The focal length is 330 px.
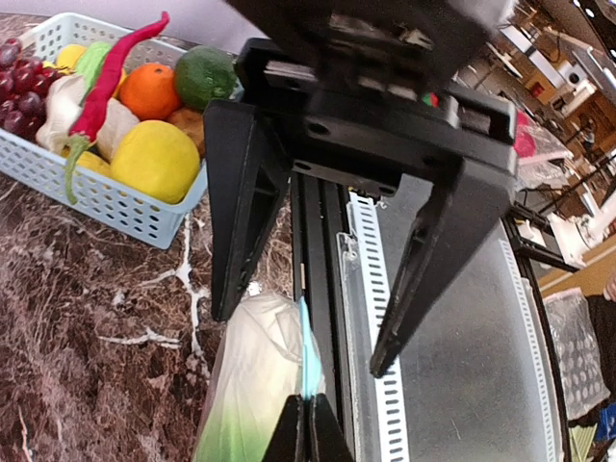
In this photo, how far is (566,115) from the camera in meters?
3.59

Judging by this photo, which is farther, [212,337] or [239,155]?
[212,337]

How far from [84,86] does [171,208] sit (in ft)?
0.50

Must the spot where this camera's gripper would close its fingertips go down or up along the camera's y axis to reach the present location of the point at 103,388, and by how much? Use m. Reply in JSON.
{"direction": "down", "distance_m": 0.070}

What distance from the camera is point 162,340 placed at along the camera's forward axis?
254mm

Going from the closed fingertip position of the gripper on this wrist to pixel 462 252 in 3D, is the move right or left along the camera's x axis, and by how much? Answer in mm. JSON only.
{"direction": "right", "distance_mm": 47}

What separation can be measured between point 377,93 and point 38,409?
30.2cm

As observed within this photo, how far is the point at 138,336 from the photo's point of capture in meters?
0.25

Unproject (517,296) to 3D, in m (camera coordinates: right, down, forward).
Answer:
(0.410, 0.121, 0.521)

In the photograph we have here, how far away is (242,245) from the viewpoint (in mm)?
119

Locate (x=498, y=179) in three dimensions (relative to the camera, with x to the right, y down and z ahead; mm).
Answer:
(59, -16, 85)

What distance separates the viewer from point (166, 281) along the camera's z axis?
11.09 inches

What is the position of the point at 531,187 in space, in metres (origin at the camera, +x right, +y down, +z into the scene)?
(0.518, -0.101, 0.607)

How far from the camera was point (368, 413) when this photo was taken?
29.5cm

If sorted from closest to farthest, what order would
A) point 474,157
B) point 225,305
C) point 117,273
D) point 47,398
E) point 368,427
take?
point 474,157 → point 225,305 → point 47,398 → point 117,273 → point 368,427

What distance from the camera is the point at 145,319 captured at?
257 mm

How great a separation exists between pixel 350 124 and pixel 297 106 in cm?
2.4

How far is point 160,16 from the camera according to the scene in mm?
492

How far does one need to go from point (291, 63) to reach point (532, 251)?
0.73m

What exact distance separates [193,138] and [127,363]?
0.23m

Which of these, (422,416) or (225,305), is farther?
(422,416)

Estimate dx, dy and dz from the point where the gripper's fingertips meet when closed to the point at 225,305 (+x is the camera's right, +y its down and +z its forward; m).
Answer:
(-0.030, -0.027, 0.028)

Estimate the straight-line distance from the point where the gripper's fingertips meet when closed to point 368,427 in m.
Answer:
0.25

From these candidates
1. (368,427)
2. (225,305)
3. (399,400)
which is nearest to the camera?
(225,305)

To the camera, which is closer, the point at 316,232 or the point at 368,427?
the point at 368,427

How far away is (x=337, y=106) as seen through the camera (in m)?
0.10

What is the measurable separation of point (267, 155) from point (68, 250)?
240 millimetres
